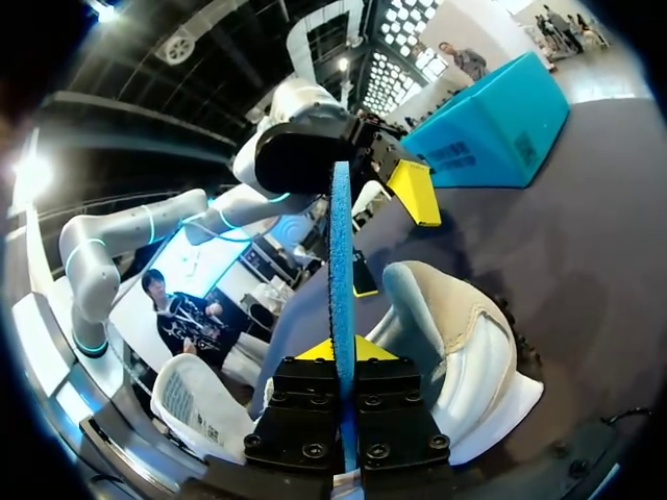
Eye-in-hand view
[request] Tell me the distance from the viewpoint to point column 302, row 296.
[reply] The camera is 74.4 cm from point column 302, row 296.
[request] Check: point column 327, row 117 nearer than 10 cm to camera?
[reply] No
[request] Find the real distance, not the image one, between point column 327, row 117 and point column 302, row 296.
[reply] About 61.9 cm apart.
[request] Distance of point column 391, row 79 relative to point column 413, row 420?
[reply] They're about 783.5 cm apart.
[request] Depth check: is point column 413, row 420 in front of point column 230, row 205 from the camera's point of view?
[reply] Yes
